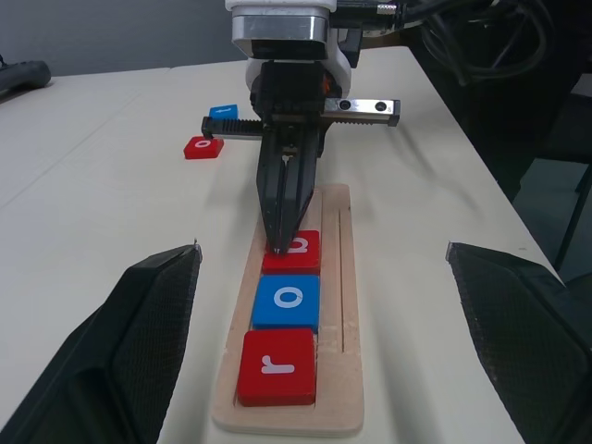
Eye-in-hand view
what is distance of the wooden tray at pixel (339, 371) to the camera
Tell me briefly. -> The camera is 146 millimeters from the wooden tray at pixel (339, 371).
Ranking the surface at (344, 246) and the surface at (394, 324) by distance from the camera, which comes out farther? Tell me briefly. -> The farther one is the surface at (344, 246).
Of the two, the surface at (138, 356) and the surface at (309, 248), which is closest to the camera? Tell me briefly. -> The surface at (138, 356) sits closer.
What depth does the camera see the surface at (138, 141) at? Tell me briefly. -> Roughly 372 millimeters.
